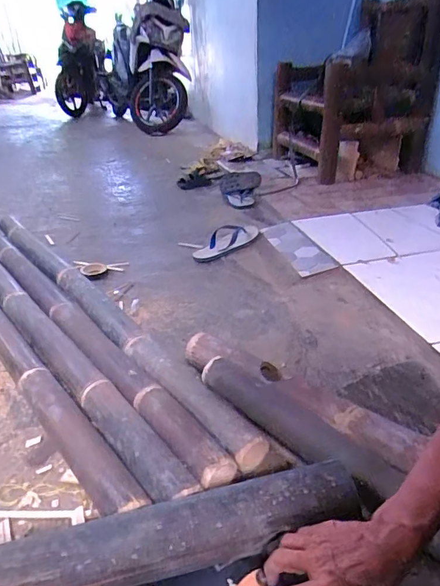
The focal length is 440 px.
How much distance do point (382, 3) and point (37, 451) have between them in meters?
2.533

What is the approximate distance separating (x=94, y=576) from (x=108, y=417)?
27.2 cm

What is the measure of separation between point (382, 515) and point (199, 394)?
40.1 cm

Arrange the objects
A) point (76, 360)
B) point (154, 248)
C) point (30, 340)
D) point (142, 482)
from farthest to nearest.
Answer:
point (154, 248)
point (30, 340)
point (76, 360)
point (142, 482)

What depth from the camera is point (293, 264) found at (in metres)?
1.337

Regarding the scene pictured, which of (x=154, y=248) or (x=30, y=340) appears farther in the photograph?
(x=154, y=248)

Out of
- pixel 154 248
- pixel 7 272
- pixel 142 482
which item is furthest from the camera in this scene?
pixel 154 248

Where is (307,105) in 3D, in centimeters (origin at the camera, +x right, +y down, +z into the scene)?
(39.6, -85.0, 200.3)

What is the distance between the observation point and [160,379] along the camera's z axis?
2.807 ft

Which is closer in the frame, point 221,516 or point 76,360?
point 221,516

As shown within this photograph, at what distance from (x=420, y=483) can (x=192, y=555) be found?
28.3 centimetres

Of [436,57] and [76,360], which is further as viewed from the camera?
[436,57]

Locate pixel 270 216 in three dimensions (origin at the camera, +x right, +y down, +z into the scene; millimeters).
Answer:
(195, -299, 1713)

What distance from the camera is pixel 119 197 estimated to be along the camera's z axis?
2106 mm

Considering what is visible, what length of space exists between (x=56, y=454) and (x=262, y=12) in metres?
2.557

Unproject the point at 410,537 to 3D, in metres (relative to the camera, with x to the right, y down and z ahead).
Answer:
(0.199, 0.256, 0.458)

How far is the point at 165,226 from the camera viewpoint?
1.804 meters

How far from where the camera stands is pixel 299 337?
1054 millimetres

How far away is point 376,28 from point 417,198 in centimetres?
90.6

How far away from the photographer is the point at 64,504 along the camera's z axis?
703mm

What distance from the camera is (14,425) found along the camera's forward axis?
2.808 feet

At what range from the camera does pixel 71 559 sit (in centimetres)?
52.7

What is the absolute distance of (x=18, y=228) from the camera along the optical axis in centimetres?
158.4
